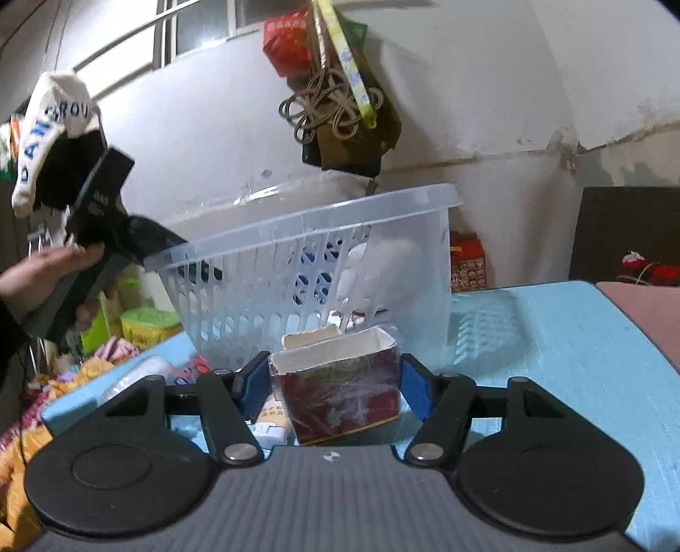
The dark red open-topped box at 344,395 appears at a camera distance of 11.8 centimetres.
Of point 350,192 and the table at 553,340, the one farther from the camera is point 350,192.
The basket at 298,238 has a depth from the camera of 19.3 centimetres.
